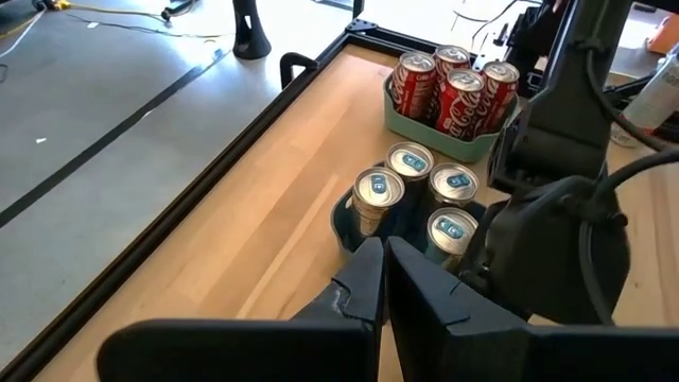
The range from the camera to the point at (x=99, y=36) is 2.380 m.
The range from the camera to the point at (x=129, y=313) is 0.402 m.
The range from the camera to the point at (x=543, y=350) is 0.034 m.
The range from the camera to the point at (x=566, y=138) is 0.253 m.
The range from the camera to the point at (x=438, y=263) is 0.330 m.
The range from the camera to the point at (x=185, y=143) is 1.770 m.
